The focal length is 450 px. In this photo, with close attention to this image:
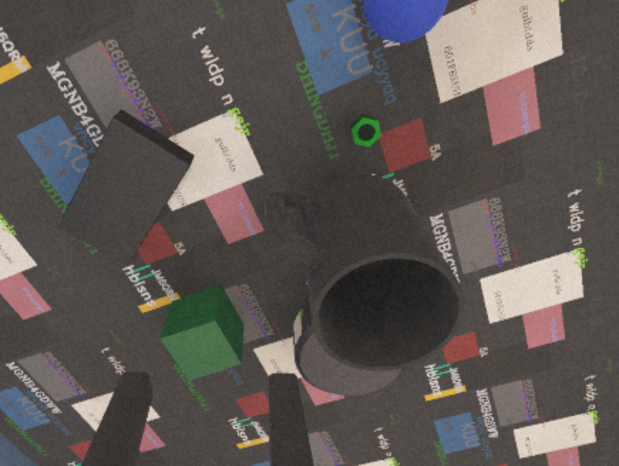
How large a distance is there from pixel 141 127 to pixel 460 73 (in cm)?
18.8

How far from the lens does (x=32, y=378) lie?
36.8 cm

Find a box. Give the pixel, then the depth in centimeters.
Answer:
[125, 187], 27.0 centimeters

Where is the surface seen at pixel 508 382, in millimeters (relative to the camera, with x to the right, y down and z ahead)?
(167, 128, 405)

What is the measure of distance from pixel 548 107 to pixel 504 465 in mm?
350

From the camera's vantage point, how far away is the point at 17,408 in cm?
38.4

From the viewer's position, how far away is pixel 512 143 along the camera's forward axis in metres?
0.300

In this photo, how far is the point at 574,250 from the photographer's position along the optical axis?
1.124ft

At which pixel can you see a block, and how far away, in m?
(204, 332), 0.301 m

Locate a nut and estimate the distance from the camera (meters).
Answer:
(370, 136), 0.286 meters

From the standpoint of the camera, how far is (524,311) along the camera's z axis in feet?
1.204

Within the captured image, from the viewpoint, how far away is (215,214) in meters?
0.306

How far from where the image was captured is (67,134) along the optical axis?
272 millimetres

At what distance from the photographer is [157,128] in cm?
27.5

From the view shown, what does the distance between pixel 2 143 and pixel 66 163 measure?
4.0 cm

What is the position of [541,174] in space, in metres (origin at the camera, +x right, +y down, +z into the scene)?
(0.146, -0.037, 0.312)
